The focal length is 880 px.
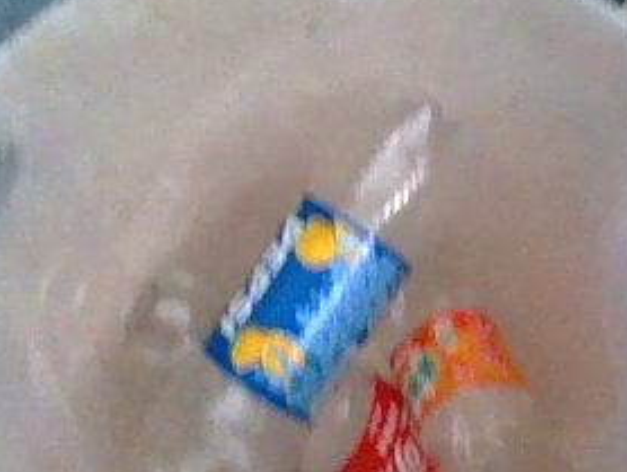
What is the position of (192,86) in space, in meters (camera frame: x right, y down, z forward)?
(-0.047, -0.059, 0.342)

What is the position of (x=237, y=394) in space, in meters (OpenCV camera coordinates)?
(-0.031, 0.064, 0.374)

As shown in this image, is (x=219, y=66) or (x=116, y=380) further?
(x=116, y=380)

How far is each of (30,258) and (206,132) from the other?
84mm

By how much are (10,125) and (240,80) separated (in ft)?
0.287

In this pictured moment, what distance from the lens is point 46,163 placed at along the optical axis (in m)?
0.331

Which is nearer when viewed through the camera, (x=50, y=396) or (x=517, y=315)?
(x=50, y=396)

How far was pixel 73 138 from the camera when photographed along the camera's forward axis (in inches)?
13.15

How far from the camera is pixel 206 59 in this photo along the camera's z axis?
0.332 metres

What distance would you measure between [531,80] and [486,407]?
0.160 metres

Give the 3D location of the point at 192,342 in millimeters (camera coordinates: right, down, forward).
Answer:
(-51, 44, 387)

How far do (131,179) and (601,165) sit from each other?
0.185 metres

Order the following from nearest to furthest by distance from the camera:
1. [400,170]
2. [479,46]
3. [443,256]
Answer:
[479,46]
[400,170]
[443,256]

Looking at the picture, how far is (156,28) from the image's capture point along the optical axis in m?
0.315

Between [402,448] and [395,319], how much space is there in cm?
6.1

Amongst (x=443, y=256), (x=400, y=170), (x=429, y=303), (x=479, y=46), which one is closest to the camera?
(x=479, y=46)

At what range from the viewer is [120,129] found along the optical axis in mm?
345

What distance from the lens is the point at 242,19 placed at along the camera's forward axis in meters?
0.319

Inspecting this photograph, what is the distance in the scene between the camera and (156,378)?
0.383 meters

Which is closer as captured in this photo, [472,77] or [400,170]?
[472,77]

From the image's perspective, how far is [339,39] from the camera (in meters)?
0.326

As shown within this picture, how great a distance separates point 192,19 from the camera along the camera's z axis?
1.039 ft
